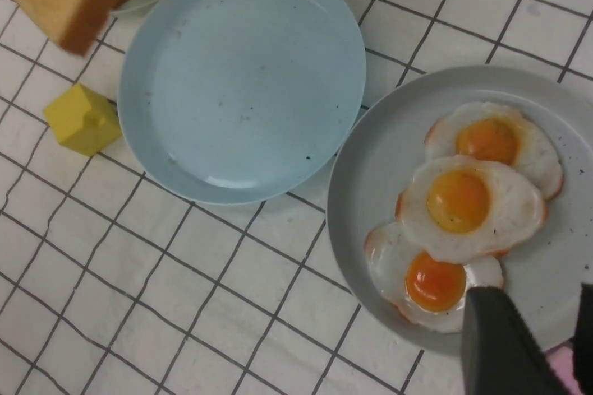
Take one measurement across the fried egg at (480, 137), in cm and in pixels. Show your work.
True span ≈ 8.2 cm
Edge pixels: (436, 122), (560, 164)
Apparent span = sqrt((560 - 436)^2 + (164 - 122)^2) = 131 px
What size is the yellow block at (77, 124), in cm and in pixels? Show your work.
True span ≈ 4.9 cm
Edge pixels: (56, 140), (109, 102)
Apparent span = sqrt((109 - 56)^2 + (140 - 102)^2) = 65 px
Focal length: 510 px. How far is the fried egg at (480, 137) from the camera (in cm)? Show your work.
Depth = focal length * true span / apparent span = 510 * 8.2 / 131 = 31.9 cm
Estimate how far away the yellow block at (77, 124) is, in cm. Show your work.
Depth = focal length * true span / apparent span = 510 * 4.9 / 65 = 38.4 cm
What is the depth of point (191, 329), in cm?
35.5
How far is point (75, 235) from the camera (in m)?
0.390
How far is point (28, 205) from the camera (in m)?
0.404
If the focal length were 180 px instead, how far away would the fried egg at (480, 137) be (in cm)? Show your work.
Depth = focal length * true span / apparent span = 180 * 8.2 / 131 = 11.3 cm
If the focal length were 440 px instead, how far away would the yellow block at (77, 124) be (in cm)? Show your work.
Depth = focal length * true span / apparent span = 440 * 4.9 / 65 = 33.2 cm
